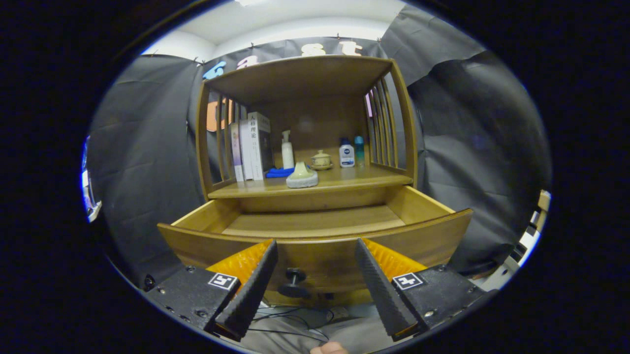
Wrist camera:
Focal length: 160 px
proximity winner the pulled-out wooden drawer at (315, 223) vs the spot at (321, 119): pulled-out wooden drawer at (315, 223)
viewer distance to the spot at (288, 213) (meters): 0.469
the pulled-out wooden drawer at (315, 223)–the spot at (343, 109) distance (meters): 0.542
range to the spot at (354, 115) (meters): 0.626
